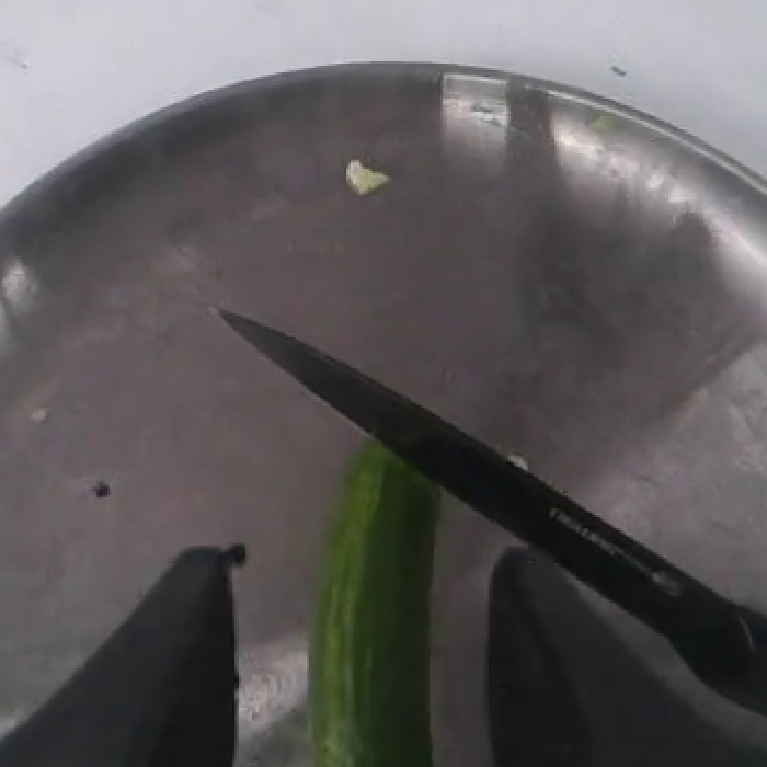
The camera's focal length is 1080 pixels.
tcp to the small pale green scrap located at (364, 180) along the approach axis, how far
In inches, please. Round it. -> About 7 in.
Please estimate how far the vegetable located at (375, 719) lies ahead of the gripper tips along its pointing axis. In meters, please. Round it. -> About 0.07 m, forward only.
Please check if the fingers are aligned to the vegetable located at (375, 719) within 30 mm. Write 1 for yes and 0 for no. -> 0
